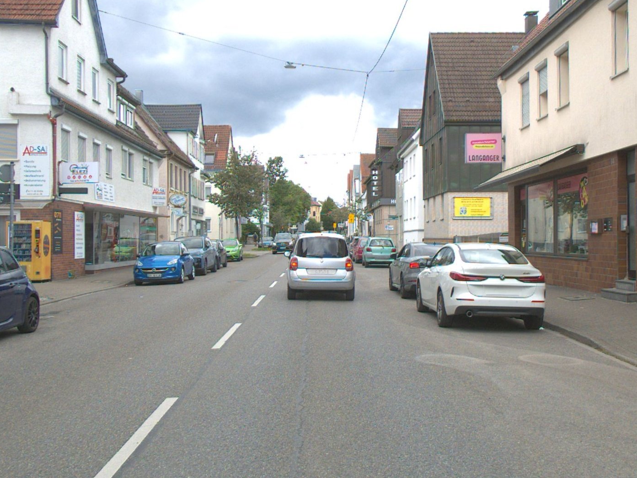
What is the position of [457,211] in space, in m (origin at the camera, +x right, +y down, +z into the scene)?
(7.03, -1.33, 37.35)

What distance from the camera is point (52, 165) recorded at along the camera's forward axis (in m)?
25.7

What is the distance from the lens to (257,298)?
18483 mm

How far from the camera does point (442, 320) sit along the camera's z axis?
12.7m

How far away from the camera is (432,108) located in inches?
1632

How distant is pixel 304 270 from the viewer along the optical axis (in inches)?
678

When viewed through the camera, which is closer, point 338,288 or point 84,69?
point 338,288

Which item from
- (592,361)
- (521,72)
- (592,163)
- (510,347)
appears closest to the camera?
(592,361)

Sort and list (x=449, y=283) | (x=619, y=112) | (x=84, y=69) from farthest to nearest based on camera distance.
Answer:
(x=84, y=69) → (x=619, y=112) → (x=449, y=283)

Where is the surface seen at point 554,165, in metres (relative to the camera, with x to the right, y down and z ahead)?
(6.53, -1.94, 20.33)

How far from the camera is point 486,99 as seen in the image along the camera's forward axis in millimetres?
38031

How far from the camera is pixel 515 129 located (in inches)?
962

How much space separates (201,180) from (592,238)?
147ft

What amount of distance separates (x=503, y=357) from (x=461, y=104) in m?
29.8

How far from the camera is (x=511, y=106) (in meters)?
24.7

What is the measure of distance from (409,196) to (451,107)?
53.1 ft

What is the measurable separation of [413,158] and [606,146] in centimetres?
3417

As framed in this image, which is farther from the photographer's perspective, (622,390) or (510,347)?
(510,347)

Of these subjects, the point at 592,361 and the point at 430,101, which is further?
the point at 430,101

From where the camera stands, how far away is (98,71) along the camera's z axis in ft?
103

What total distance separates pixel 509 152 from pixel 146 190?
69.5 feet

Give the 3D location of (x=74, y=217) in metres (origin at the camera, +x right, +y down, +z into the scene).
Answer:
(-9.15, -0.79, 27.86)

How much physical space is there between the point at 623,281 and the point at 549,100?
651cm
